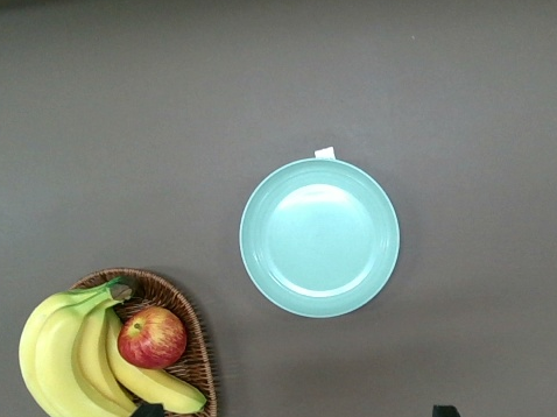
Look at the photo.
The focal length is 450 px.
Prompt: Should someone behind the camera, looking the same way, grab the apple at (153, 338) with their left or right hand if they want to reach across their body?
Response: right

Prompt: Which of the gripper's sides, right or left, faces away from the apple at (153, 338) from the wrist camera's view?
Response: right

